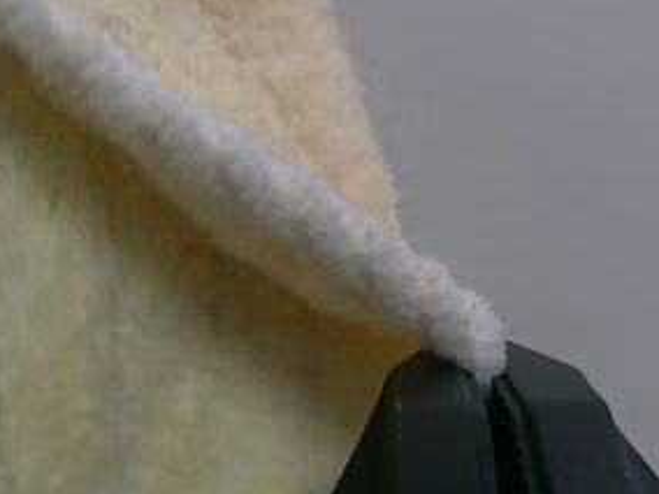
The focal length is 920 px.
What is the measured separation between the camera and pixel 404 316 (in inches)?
3.35

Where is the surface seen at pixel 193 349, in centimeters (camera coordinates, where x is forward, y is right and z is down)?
(9.0, -1.3, 1.0)

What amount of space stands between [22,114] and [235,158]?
0.062 ft

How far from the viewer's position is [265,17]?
100 millimetres

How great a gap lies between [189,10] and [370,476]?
50 millimetres

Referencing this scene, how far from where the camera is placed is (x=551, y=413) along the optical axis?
74mm

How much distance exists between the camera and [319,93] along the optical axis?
10.3 cm

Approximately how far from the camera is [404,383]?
0.08 metres

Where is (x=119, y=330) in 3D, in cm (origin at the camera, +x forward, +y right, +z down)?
(8.5, -1.9, 0.8)

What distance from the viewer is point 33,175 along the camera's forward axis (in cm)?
8.2

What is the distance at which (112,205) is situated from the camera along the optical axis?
0.282 feet

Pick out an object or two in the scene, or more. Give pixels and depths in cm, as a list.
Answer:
- white hem [103, 89]: 8.1 cm

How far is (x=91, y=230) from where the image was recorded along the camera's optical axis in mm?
85
